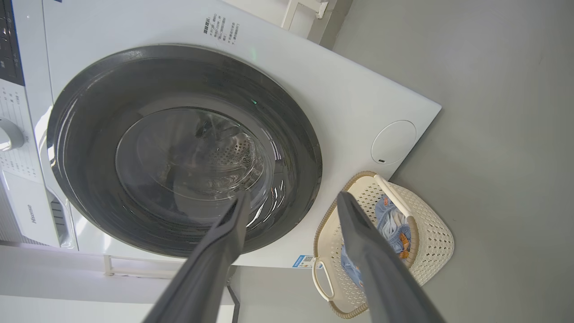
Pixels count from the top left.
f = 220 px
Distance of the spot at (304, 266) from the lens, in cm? 67.7 cm
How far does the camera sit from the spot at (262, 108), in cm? 34.5 cm
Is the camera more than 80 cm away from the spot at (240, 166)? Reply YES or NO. NO
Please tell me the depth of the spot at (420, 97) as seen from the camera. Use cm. 43.1 cm
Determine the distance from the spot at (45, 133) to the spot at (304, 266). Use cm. 66.7 cm
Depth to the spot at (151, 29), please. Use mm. 294 mm
